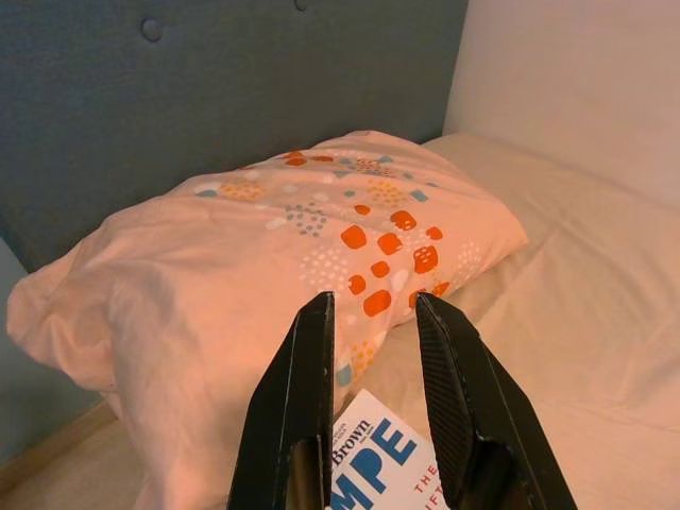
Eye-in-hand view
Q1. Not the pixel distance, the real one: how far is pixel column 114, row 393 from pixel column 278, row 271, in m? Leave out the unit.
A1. 0.249

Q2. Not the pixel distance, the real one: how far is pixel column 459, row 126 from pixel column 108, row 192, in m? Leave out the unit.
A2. 0.765

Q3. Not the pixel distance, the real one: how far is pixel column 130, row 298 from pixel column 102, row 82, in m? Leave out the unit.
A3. 0.236

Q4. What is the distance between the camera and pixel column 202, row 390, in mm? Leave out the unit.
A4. 386

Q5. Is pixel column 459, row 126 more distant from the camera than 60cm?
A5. yes

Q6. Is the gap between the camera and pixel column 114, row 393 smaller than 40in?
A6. yes

